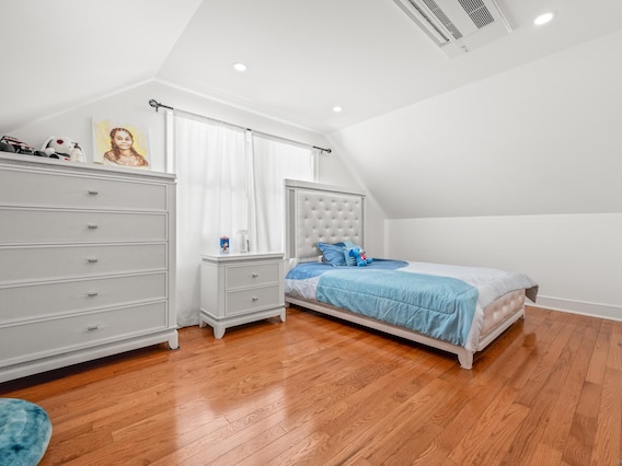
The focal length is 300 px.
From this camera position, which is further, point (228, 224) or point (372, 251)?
point (372, 251)

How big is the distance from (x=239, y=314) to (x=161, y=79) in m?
2.35

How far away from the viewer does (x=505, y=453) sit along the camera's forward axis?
1268 millimetres

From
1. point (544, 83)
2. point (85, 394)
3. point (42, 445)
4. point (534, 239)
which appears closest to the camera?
point (42, 445)

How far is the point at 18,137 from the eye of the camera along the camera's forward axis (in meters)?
2.32

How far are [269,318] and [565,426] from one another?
2.49m

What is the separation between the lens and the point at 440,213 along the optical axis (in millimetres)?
4448

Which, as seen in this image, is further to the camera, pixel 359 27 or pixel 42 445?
pixel 359 27

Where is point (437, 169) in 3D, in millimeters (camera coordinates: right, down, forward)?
(1659, -837, 3851)

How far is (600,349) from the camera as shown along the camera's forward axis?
7.54 ft

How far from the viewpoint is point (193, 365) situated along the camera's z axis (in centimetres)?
217

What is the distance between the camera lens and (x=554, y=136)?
9.39 feet

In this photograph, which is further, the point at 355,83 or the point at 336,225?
the point at 336,225

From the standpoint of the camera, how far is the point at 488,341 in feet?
7.36

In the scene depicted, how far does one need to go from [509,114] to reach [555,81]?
438mm

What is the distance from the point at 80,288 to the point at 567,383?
10.5 ft

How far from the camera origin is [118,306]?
2180mm

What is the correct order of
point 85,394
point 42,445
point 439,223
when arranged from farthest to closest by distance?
1. point 439,223
2. point 85,394
3. point 42,445

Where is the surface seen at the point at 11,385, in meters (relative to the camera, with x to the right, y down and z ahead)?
(-1.84, 0.94, 1.93)

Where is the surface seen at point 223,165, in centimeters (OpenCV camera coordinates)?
(-95, -74, 333)

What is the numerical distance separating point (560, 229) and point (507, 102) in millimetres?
1716

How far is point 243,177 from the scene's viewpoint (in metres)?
3.48

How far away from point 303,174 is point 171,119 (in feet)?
5.70
